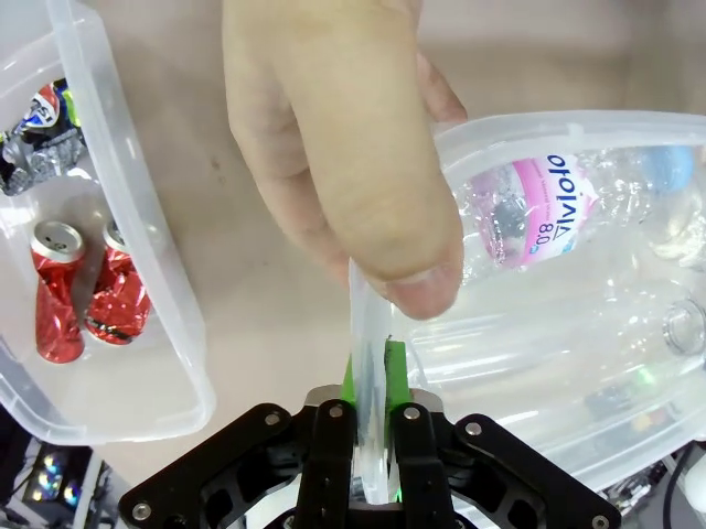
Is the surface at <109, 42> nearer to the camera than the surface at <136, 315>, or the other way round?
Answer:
the surface at <109, 42>
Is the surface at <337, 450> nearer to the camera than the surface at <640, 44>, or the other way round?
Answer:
the surface at <337, 450>
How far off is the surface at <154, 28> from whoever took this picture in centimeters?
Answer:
22 cm
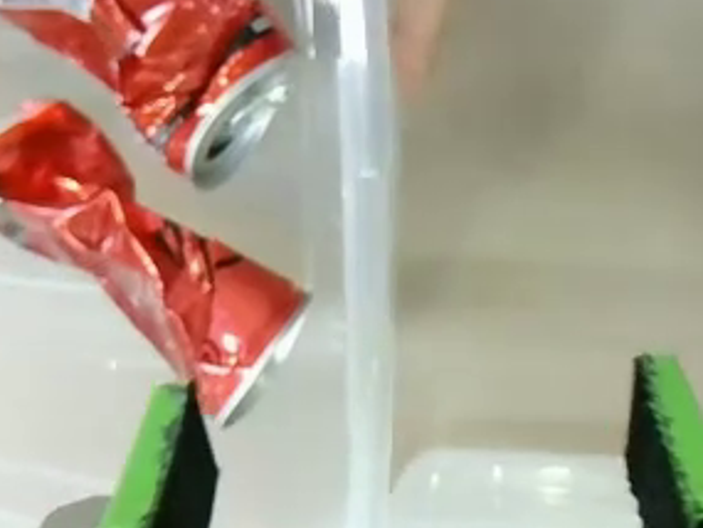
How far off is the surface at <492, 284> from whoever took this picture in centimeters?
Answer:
40 cm
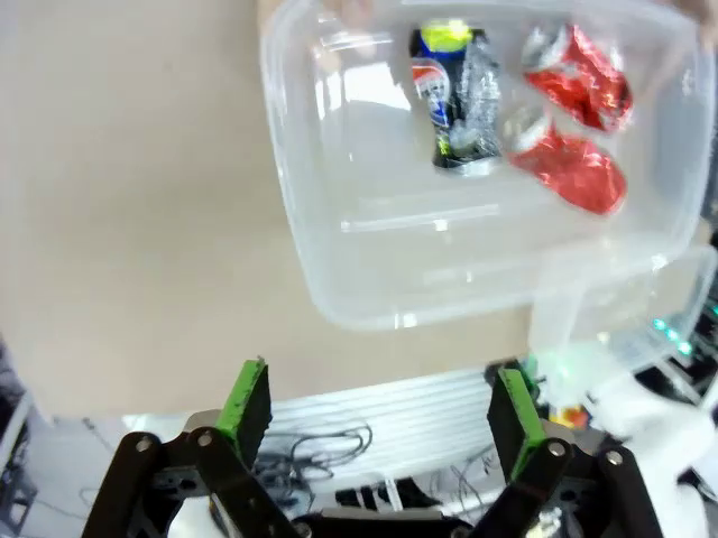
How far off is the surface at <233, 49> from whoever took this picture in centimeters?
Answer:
32 cm
